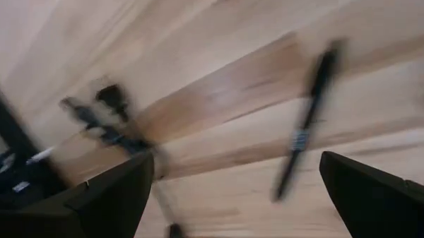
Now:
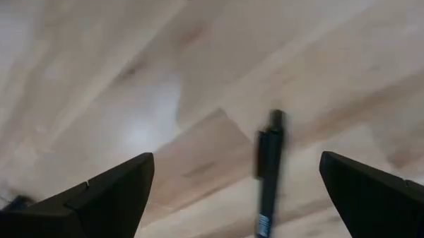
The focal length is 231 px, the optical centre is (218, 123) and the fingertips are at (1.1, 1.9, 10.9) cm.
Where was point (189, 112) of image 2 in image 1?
[268, 32]
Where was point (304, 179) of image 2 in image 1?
[346, 109]
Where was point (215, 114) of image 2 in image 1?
[287, 36]
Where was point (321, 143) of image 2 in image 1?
[366, 75]
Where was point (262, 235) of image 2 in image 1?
[294, 153]
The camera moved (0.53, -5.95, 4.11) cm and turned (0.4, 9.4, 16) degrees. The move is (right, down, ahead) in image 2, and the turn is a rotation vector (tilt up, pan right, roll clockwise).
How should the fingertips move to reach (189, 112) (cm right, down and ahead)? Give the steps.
Same point in image 1: (268, 32)
Lens distortion: small
Corrected for the turn = (268, 32) rotated by (-0.4, -9.4, -16) degrees = (204, 30)
Parallax in y = 30 - 112 = -82 px
Pixels from centre = 30 - 123 = -93 px
Depth = (focal length · move down - pixels from centre · move ahead) / parallax = (231 · (-5.95) - (-93) · 4.11) / (-82) = (-1374.45 - (-382.23)) / (-82) = -992.22 / (-82) = 12.1 cm
Right of the camera = (x - centre x) · depth / focal length = (189 - 218) · 12.1 / 231 = -1.5 cm
Down from the camera = (y - centre y) · depth / focal length = (112 - 123) · 12.1 / 231 = -0.6 cm
Offset = (right, down, depth) - fingertips = (-1.5, -0.6, 12.1) - (1.1, 1.9, 10.9) = (-2.6, -2.5, 1.2) cm
Is that point where the fingertips would close? no
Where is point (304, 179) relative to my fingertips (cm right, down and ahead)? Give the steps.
Same point in image 1: (346, 109)
Lens distortion: small
Corrected for the turn = (346, 109) rotated by (-0.4, -9.4, -16) degrees = (293, 84)
Parallax in y = 84 - 179 = -95 px
Pixels from centre = 84 - 123 = -39 px
Depth = (focal length · move down - pixels from centre · move ahead) / parallax = (231 · (-5.95) - (-39) · 4.11) / (-95) = (-1374.45 - (-160.29)) / (-95) = -1214.16 / (-95) = 12.8 cm
Right of the camera = (x - centre x) · depth / focal length = (304 - 218) · 12.8 / 231 = 4.8 cm
Down from the camera = (y - centre y) · depth / focal length = (179 - 123) · 12.8 / 231 = 3.1 cm
Offset = (right, down, depth) - fingertips = (4.8, 3.1, 12.8) - (1.1, 1.9, 10.9) = (3.7, 1.2, 1.9) cm
Is that point where the fingertips would close? maybe
